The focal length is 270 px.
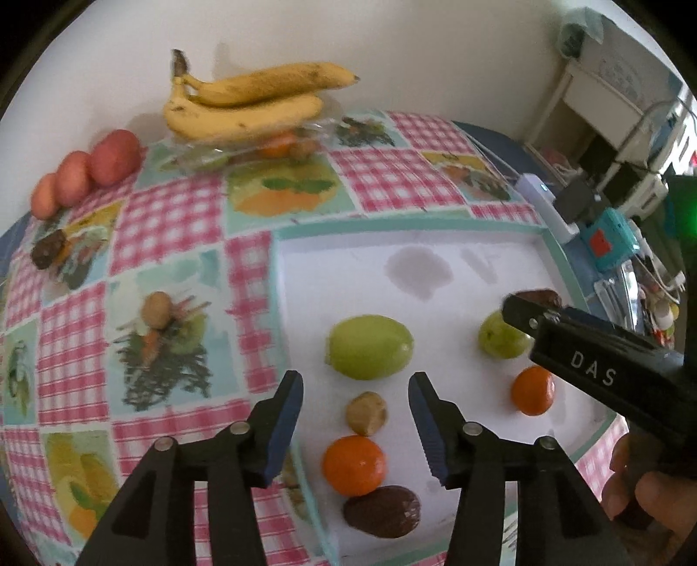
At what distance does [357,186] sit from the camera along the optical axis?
0.245 m

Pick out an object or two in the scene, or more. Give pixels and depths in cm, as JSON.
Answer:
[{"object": "white tray", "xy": [349, 270], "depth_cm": 20.2}, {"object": "brown date", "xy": [382, 510], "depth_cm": 11.4}, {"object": "green fruit", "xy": [370, 347], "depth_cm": 14.4}, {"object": "small tan nut", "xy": [366, 412], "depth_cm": 14.3}]

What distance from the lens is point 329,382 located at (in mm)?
166

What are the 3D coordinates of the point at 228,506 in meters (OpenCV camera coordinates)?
(-0.027, 0.044, 0.042)

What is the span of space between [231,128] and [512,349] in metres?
0.299

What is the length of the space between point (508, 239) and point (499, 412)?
17.9cm

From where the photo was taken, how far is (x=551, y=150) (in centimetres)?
41.3

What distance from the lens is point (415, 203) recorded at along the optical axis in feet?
0.803

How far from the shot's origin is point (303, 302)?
18.6 cm

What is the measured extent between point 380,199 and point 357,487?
23.3 cm

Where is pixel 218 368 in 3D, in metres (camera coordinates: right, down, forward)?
(-0.090, 0.042, 0.161)

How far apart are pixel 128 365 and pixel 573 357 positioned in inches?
10.40

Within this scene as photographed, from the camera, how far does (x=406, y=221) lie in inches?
7.97

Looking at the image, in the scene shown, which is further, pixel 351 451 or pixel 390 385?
pixel 390 385

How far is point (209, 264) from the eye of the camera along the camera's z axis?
0.618ft

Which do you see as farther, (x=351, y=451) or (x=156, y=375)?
(x=156, y=375)

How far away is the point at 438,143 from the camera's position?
0.335 metres
